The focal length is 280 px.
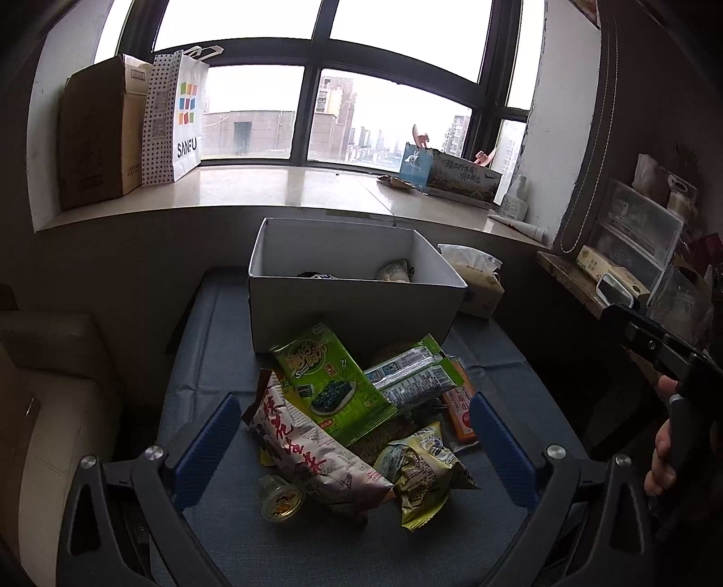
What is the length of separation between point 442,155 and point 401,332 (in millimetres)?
675

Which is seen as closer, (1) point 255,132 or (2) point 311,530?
(2) point 311,530

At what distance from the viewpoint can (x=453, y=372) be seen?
0.987 feet

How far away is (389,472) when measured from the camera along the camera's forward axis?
0.230 meters

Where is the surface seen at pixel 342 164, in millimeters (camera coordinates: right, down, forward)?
(-55, -580, 971)

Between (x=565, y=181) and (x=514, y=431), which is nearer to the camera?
(x=514, y=431)

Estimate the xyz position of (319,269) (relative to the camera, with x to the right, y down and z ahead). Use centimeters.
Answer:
(-7.2, -8.2, 52.2)

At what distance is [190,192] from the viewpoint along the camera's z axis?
20.11 inches

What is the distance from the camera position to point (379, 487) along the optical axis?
7.16 inches

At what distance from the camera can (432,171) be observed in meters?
0.783

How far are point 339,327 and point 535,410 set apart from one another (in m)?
0.332

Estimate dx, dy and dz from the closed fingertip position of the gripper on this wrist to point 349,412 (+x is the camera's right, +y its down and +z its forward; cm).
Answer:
(-0.8, 6.5, 13.6)

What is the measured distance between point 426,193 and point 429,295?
2.021ft

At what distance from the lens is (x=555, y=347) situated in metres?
1.044

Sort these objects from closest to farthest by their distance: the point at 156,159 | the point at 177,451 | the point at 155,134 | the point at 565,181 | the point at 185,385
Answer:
the point at 177,451, the point at 185,385, the point at 155,134, the point at 156,159, the point at 565,181

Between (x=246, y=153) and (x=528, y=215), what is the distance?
103.8 centimetres

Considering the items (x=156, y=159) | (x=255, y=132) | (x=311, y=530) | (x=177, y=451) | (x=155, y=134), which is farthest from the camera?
(x=255, y=132)

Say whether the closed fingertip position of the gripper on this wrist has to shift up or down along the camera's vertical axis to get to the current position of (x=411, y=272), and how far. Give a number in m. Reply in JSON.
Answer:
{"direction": "up", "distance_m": 0.113}

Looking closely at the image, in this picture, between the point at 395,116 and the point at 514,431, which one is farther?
the point at 395,116

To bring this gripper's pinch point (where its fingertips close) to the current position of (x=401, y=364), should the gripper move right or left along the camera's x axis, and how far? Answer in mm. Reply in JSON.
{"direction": "right", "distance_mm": 52}

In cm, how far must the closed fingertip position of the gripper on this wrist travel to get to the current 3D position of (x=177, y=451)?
8.6

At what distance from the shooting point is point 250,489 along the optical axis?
217 millimetres

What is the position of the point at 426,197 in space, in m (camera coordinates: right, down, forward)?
(0.218, -0.359, 0.795)

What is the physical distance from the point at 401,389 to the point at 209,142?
106.2cm

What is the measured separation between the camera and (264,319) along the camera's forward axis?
1.074 feet

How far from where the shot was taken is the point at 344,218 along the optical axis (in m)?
0.524

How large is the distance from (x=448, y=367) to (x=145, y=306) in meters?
0.640
